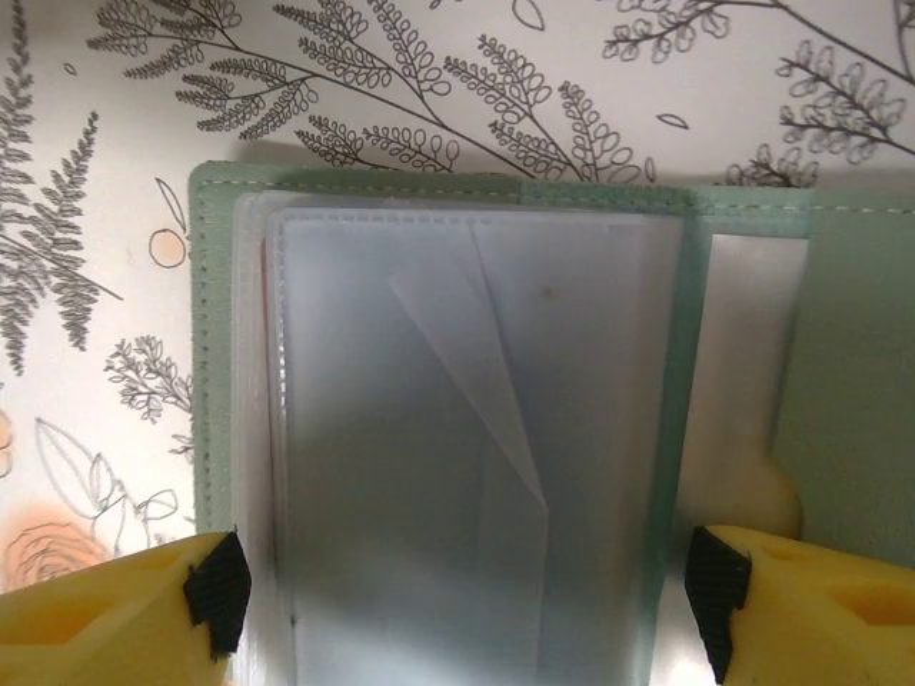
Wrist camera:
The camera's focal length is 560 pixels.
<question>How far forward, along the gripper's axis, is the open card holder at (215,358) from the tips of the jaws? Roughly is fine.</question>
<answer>3 centimetres</answer>
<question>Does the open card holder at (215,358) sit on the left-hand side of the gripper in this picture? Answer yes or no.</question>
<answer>yes</answer>
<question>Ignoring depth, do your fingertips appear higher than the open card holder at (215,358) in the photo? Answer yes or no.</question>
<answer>no</answer>
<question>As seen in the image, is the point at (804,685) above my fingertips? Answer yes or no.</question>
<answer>no</answer>
